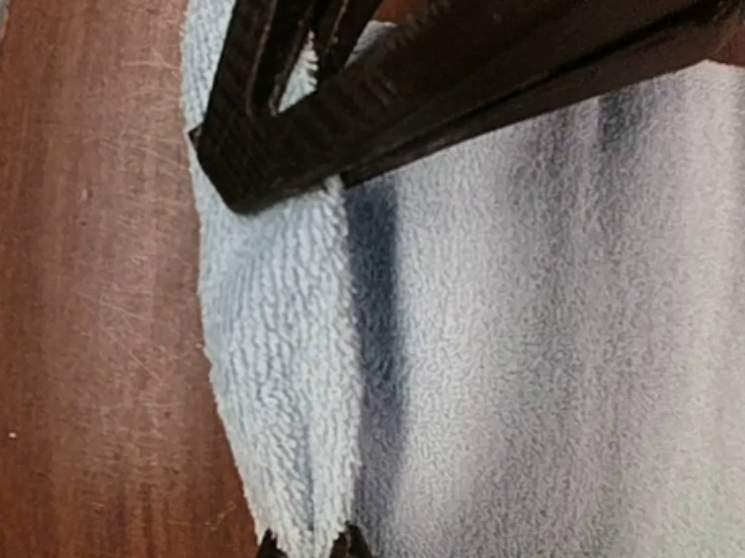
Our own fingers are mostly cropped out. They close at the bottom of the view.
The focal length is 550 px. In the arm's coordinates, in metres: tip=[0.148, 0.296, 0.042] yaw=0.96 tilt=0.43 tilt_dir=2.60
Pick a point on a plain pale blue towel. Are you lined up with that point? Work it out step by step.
Plain pale blue towel: at (523, 354)
Going straight down, the gripper lands at: (315, 549)
Offset right in the picture ≈ 0.044 m
Offset up in the picture ≈ 0.032 m
Picture right, in the arm's axes = (cos(yaw), sin(yaw)) = (cos(0.96), sin(0.96)) = (0.574, 0.819)
Picture up, in the arm's axes = (-sin(yaw), cos(yaw)) = (-0.819, 0.574)
Move = offset right · picture right + offset up · picture up = 0.044 · (0.574, 0.819) + 0.032 · (-0.819, 0.574) = (-0.001, 0.054) m
New position = tip + move = (0.148, 0.296) + (-0.001, 0.054) = (0.147, 0.350) m
Distance to move = √((-0.001)² + 0.054²) = 0.054 m
Lined up (within 0.02 m)? 0.054 ≥ 0.02, so no
